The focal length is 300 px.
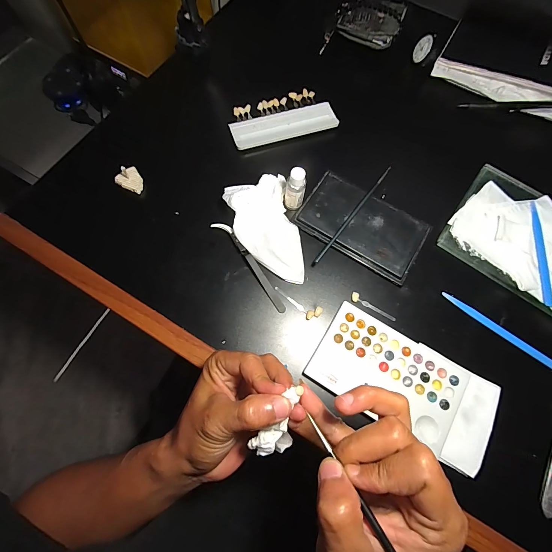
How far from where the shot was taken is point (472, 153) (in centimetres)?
49.7

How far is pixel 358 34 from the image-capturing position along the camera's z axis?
0.45 meters

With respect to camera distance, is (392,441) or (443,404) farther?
(443,404)

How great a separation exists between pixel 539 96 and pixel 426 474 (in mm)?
543

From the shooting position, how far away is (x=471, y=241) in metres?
0.37

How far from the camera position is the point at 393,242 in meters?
0.36

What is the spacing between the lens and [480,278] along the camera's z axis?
0.36 metres

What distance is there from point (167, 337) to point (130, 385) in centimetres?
89.2

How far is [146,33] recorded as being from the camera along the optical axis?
21.76 inches

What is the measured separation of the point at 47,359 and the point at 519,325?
1.37 meters

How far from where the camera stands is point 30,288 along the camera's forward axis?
3.756 ft

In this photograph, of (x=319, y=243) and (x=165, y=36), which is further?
(x=165, y=36)

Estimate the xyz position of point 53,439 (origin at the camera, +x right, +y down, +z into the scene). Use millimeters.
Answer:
(-734, 541, 990)

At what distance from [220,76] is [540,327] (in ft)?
1.81

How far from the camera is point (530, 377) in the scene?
470 mm

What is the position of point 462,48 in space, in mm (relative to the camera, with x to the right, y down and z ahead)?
(287, -350, 462)

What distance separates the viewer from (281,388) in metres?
0.22

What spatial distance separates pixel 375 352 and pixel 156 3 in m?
0.69

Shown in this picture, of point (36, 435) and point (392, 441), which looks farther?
point (36, 435)

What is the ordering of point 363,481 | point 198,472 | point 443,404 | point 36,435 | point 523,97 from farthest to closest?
point 36,435 → point 523,97 → point 443,404 → point 198,472 → point 363,481

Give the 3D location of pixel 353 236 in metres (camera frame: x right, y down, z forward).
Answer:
(0.095, -0.049, 0.364)

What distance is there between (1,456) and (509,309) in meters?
1.40

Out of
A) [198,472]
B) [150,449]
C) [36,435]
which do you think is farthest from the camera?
[36,435]
